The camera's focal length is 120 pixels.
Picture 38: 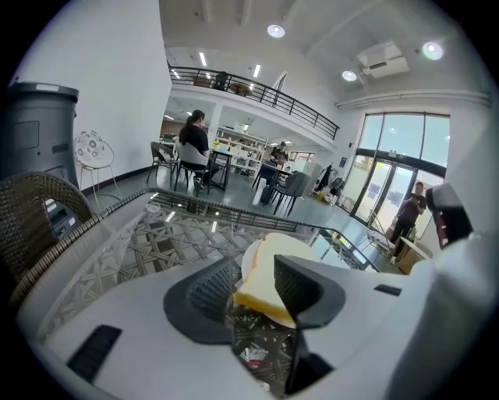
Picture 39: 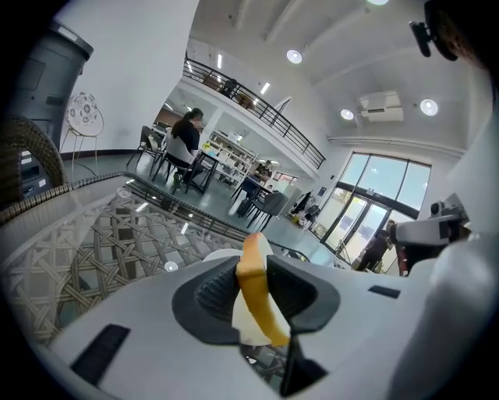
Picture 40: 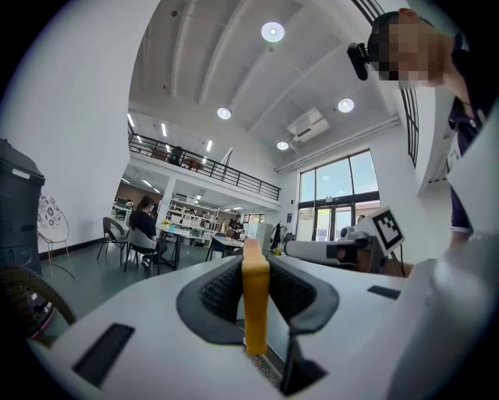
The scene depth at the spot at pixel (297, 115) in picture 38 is 13 feet.
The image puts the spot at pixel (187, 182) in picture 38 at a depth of 6 feet.
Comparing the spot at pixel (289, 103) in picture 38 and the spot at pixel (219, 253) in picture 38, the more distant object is the spot at pixel (289, 103) in picture 38.
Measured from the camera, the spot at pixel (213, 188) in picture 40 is 15 feet away.
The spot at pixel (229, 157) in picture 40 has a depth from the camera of 18 feet.
